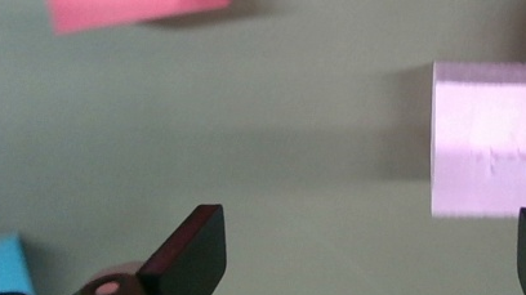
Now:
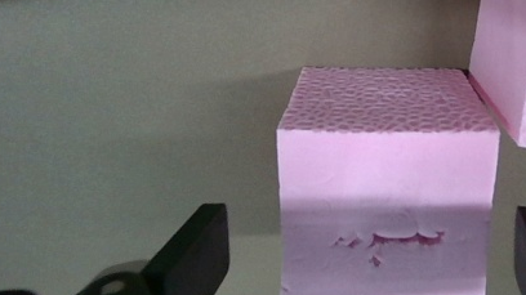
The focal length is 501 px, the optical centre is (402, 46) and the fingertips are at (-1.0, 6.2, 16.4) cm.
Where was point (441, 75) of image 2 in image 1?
out of view
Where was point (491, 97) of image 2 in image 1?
out of view
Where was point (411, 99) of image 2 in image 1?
[510, 73]
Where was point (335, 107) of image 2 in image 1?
[464, 77]
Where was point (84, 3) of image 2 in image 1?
[299, 21]
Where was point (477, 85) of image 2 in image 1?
out of view
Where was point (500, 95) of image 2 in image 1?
out of view
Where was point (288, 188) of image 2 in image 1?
[440, 120]
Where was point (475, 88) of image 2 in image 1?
out of view
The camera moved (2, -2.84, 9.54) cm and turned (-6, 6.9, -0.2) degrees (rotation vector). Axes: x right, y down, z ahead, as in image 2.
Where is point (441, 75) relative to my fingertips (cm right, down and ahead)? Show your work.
Match in image 1: out of view, so can't triangulate
Depth ≈ 18.1 cm
Right of the camera = (x - centre x) * depth / focal length = (441 - 402) * 18.1 / 501 = 1.4 cm
Down from the camera = (y - centre y) * depth / focal length = (75 - 46) * 18.1 / 501 = 1.0 cm
Offset = (right, down, depth) - fingertips = (1.4, 1.0, 18.1) - (-1.0, 6.2, 16.4) = (2.4, -5.2, 1.7) cm
Between the fingers? no
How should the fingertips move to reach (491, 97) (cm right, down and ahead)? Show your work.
Match in image 1: out of view, so can't triangulate
Depth ≈ 15.9 cm
Right of the camera = (x - centre x) * depth / focal length = (491 - 402) * 15.9 / 501 = 2.8 cm
Down from the camera = (y - centre y) * depth / focal length = (97 - 46) * 15.9 / 501 = 1.6 cm
Offset = (right, down, depth) - fingertips = (2.8, 1.6, 15.9) - (-1.0, 6.2, 16.4) = (3.8, -4.6, -0.5) cm
Between the fingers? no
